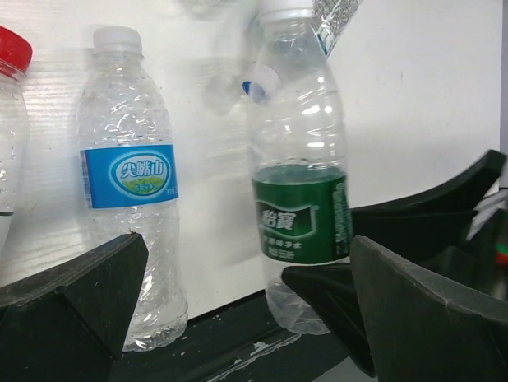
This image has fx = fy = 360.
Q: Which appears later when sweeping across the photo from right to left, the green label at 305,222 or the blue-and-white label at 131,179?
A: the blue-and-white label
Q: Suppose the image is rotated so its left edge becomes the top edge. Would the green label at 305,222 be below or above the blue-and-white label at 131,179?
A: below
